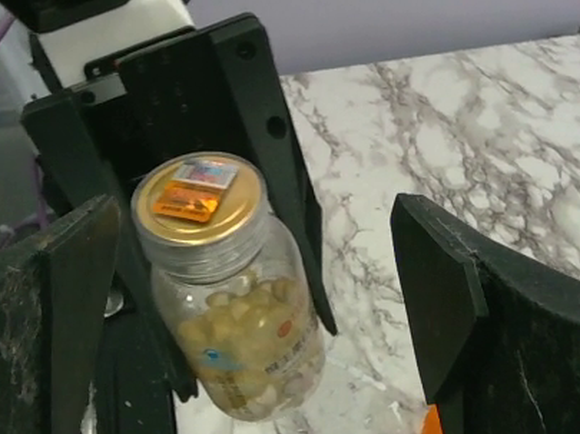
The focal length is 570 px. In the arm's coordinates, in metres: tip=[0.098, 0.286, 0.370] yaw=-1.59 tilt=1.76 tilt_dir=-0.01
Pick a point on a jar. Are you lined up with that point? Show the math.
Jar: at (229, 290)
Where the gripper would land, going straight down: (256, 246)
Gap right in the image ≈ -0.008 m
Gap up in the image ≈ -0.003 m
Image right, in the arm's axes = (cos(yaw), sin(yaw)) = (cos(-1.59), sin(-1.59)) = (-0.019, -1.000)
Image up, in the arm's axes = (-sin(yaw), cos(yaw)) = (1.000, -0.019)
Move = gap right × image right + gap up × image up = -0.008 × (-0.019, -1.000) + (-0.003) × (1.000, -0.019) = (-0.003, 0.008) m
Target = tip + move = (0.098, 0.286) + (-0.003, 0.008) = (0.095, 0.294) m
Distance to move = √((-0.003)² + 0.008²) = 0.009 m
Lined up (within 0.02 m)? 0.009 < 0.02, so yes
